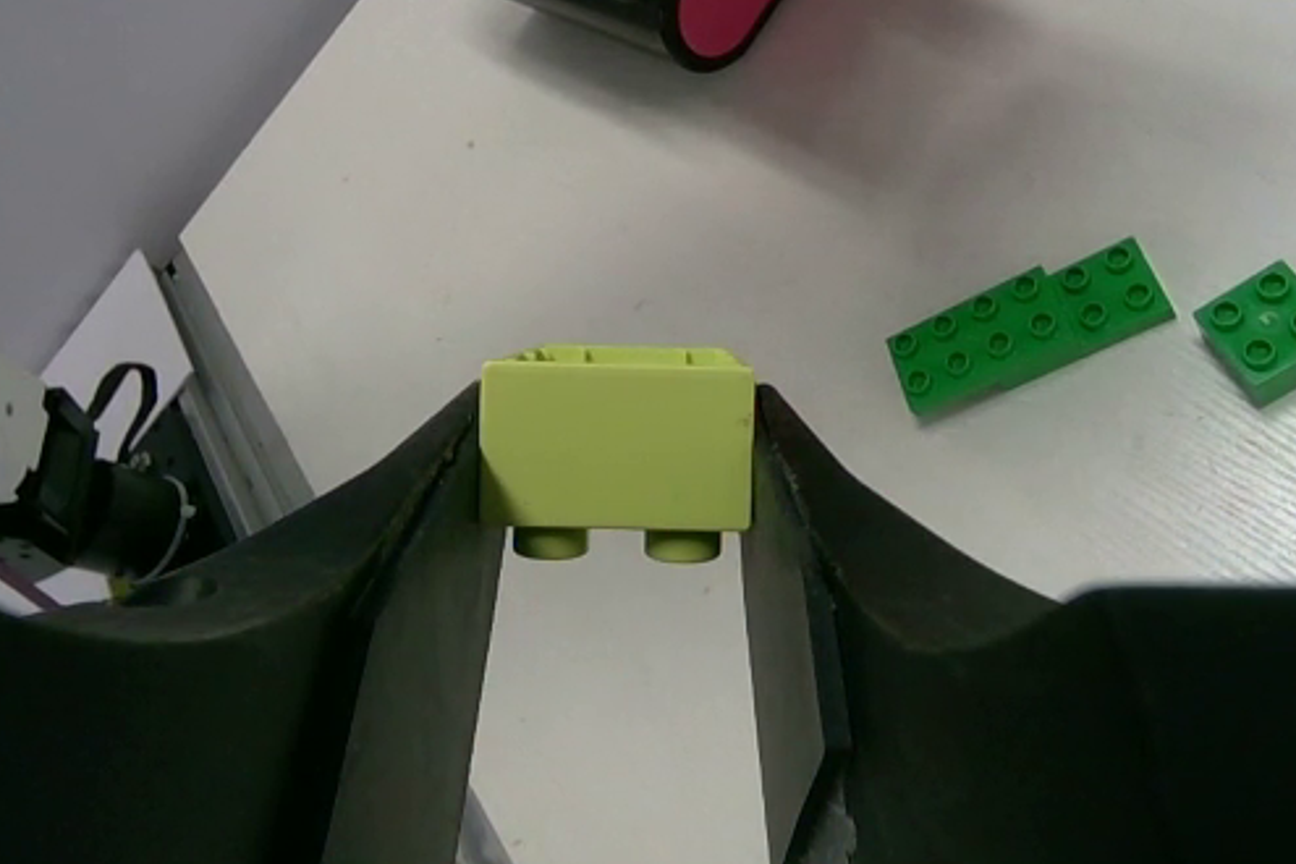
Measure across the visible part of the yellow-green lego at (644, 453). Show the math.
Physical size ≈ 3.2 cm
Endpoints: (481, 450), (748, 456)
Size in pixels = √((748 - 481)² + (456 - 450)²) = 267 px
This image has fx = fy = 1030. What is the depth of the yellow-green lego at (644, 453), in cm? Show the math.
Depth = focal length × physical size / size in pixels = 1030 × 3.2 / 267 = 12.3 cm
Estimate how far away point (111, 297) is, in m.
0.823
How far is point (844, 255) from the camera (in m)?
0.440
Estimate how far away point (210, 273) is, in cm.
75.8
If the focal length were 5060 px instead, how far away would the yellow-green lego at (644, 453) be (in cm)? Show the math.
Depth = focal length × physical size / size in pixels = 5060 × 3.2 / 267 = 60.6 cm
